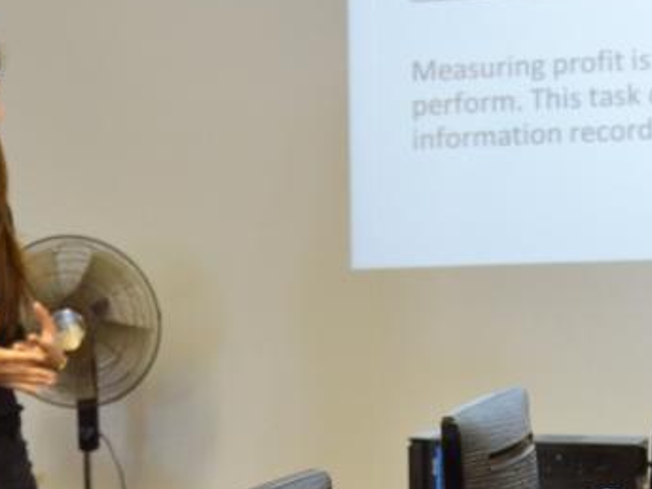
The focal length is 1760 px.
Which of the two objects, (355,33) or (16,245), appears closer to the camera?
(16,245)

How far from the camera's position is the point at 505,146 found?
180 inches

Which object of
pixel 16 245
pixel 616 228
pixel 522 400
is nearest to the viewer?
pixel 522 400

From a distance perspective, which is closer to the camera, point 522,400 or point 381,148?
point 522,400

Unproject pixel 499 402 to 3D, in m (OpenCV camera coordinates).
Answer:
(0.24, 0.22, 2.43)

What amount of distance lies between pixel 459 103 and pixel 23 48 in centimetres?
129

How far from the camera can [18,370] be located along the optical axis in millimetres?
2766

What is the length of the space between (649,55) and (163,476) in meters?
1.76

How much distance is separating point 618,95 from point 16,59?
5.65ft

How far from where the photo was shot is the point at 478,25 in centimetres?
459

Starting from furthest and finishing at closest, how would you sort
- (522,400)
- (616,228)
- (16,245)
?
(616,228) → (16,245) → (522,400)

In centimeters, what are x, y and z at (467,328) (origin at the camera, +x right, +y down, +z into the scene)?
(37, 22, 465)

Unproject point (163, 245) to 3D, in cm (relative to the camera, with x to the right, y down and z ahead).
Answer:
(-45, 0, 489)

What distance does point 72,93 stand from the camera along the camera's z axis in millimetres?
4971

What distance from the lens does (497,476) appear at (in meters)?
2.33

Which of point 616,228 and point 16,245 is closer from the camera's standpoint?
point 16,245

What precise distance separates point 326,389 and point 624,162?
3.32ft

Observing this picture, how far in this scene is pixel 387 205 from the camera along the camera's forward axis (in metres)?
4.70

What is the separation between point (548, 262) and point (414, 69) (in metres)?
0.62

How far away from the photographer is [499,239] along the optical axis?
4596mm

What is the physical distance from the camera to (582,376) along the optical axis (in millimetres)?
4552

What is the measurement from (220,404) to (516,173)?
1.05 metres

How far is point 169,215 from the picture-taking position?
16.0 ft
